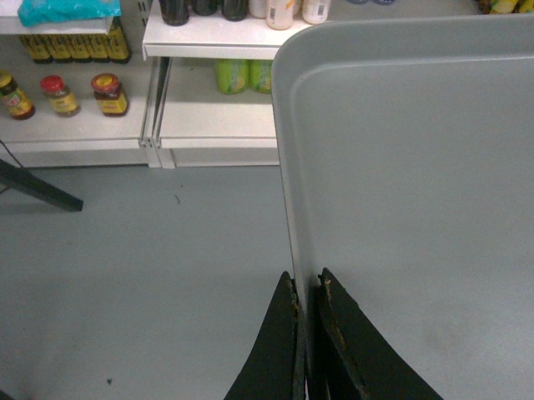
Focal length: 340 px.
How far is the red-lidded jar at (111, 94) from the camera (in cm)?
94.7
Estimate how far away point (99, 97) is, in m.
0.94
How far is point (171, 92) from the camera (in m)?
1.08
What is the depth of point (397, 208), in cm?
11.9
